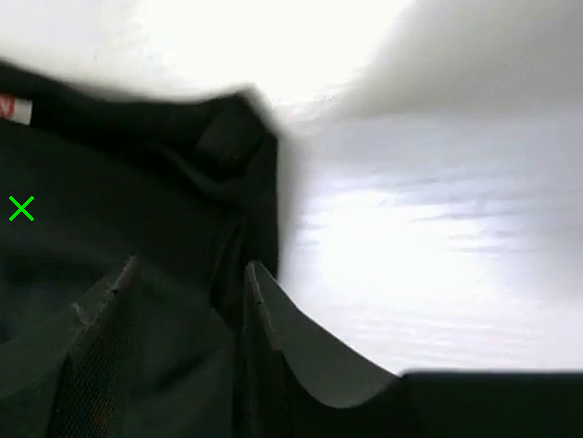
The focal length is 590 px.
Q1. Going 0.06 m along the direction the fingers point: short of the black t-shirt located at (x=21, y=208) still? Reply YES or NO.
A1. NO

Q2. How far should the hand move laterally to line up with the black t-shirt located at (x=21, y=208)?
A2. 0.059 m left

